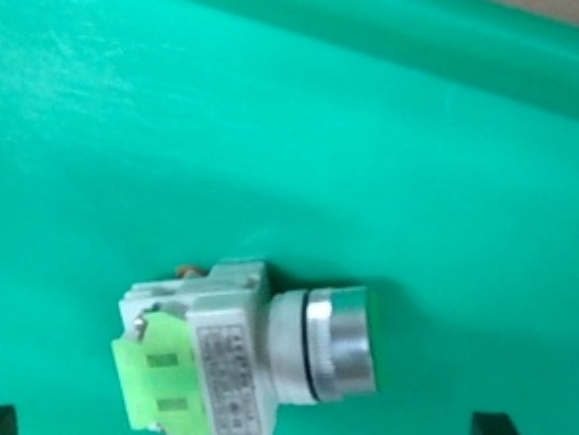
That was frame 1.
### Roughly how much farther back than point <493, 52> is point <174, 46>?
Just about 30 millimetres.

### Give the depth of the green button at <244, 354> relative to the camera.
182 millimetres, roughly.

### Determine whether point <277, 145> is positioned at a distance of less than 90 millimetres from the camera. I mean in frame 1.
nope

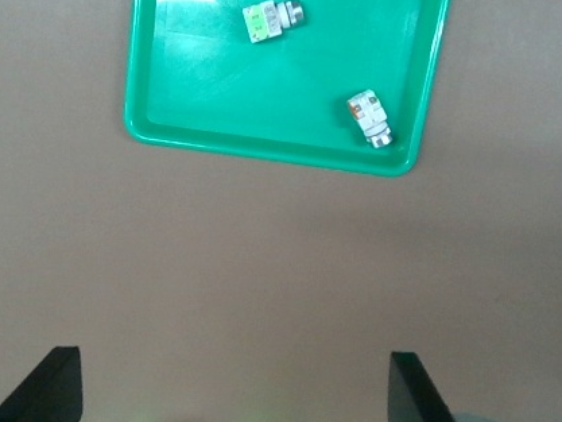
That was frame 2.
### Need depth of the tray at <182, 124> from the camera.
Depth: 609 millimetres.

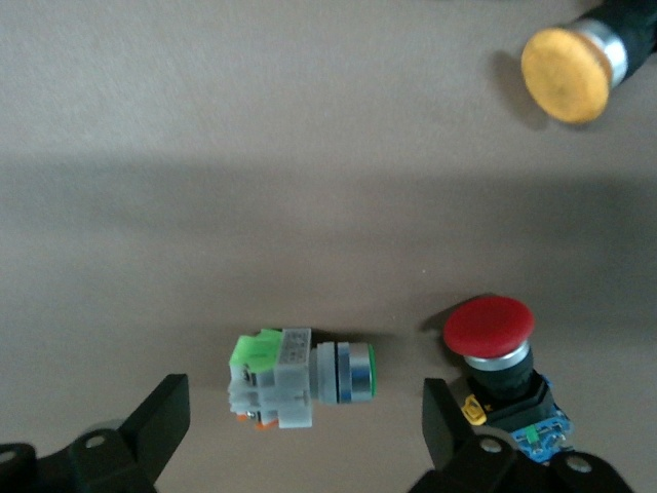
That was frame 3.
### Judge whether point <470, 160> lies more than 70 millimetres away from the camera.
yep

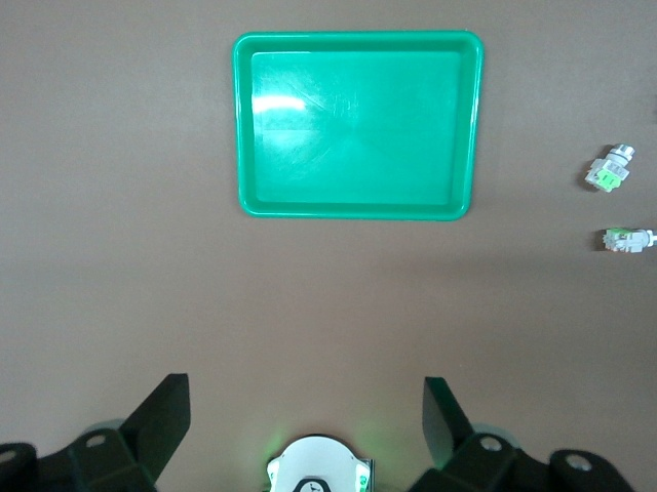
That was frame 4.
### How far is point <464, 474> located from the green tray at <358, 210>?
515 millimetres

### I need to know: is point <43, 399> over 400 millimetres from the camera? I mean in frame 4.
yep

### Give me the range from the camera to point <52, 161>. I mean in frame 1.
The depth is 205 millimetres.

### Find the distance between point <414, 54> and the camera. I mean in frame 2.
Depth: 590 millimetres.

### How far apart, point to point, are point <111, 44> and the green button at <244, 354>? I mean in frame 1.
Around 84 millimetres, point to point.

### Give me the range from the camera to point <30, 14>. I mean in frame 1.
It's roughly 192 millimetres from the lens.

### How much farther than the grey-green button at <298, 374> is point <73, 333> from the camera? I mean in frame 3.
The gap is 31 millimetres.

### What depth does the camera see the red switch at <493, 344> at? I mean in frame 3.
Estimated at 168 millimetres.

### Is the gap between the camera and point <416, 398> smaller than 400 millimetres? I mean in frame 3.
yep

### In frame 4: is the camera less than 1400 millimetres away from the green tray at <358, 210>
yep

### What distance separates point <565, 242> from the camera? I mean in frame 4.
That's 607 millimetres.

